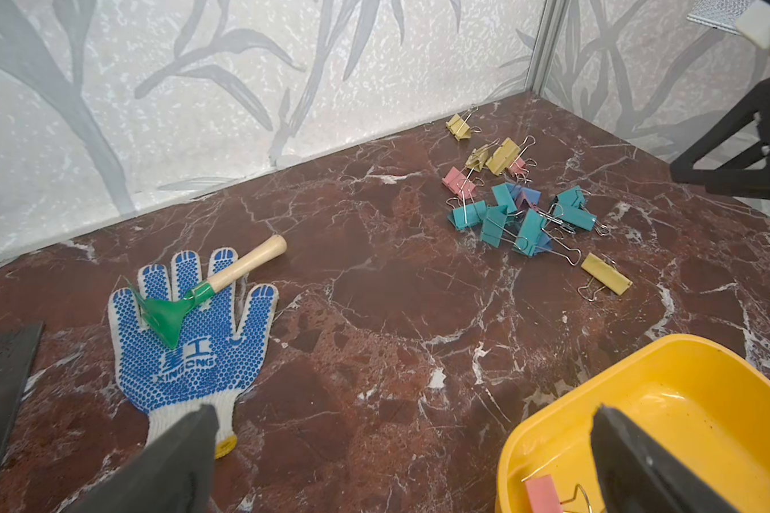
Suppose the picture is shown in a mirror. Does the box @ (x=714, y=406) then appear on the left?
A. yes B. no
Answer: A
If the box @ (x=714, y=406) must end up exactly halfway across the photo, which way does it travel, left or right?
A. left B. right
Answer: A
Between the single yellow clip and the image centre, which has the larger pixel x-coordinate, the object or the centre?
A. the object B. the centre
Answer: A
